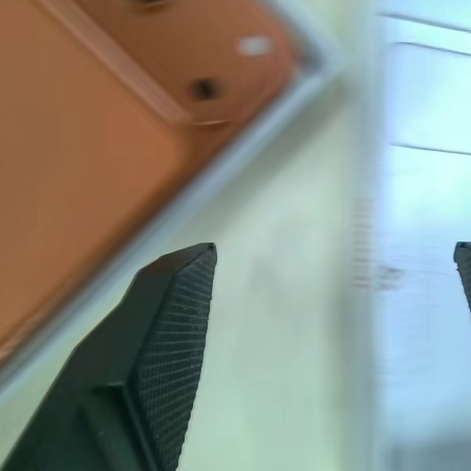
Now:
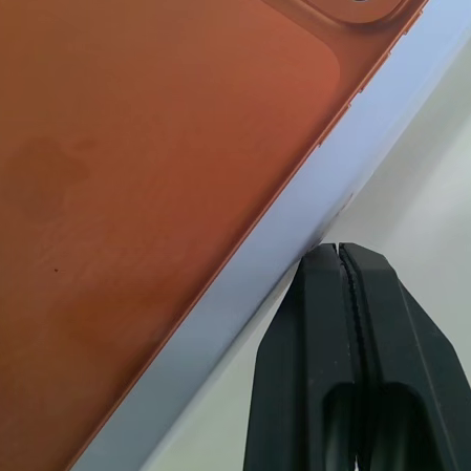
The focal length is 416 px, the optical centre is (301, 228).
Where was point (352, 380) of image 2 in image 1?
on the gripper
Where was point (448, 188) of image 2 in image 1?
[314, 203]
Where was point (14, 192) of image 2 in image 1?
out of view
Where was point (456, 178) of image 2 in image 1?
[323, 196]
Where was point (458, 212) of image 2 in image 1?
[320, 225]
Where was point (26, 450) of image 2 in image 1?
out of view
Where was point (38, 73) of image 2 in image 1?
out of view
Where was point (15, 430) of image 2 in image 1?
out of view
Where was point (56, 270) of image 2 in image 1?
out of view
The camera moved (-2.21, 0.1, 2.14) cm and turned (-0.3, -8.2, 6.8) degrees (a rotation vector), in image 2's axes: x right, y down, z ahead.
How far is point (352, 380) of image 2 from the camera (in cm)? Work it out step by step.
Match in image 1: it moves with the camera, so can't triangulate
Depth ≈ 5.9 cm
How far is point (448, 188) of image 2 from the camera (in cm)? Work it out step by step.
Match in image 1: (314, 203)
Lens distortion: small
With the camera's turn undone = (314, 203) rotated by (0.3, 8.2, -6.8) degrees = (371, 195)
Disparity in x = 371 - 448 = -77 px
Pixels from centre = 371 - 301 = 70 px
Depth = (focal length × move right - pixels from centre × move ahead) / disparity = (416 × (-2.21) - 70 × 2.14) / (-77) = (-919.36 - 149.8) / (-77) = -1069.16 / (-77) = 13.9 cm
